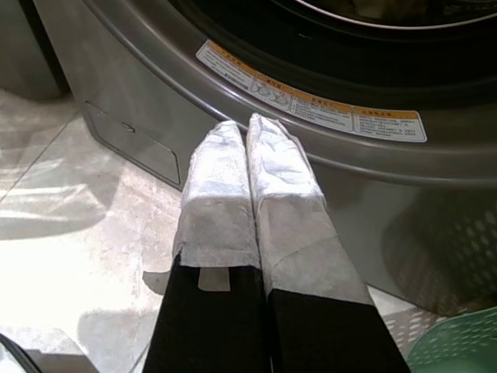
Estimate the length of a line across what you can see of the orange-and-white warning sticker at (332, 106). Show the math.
Real span: about 23.5 cm
Opposite edges: (200, 60), (426, 139)
Span in pixels = sqrt((426 - 200)^2 + (139 - 60)^2) = 239 px
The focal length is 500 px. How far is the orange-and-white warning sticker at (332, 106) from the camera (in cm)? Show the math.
Depth = focal length * real span / span in pixels = 500 * 23.5 / 239 = 49.2 cm
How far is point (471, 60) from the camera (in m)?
0.401
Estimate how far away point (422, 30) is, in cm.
47.4
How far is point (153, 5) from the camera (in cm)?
50.7
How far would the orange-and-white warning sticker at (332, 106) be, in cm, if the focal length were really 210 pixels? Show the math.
Depth = focal length * real span / span in pixels = 210 * 23.5 / 239 = 20.6 cm
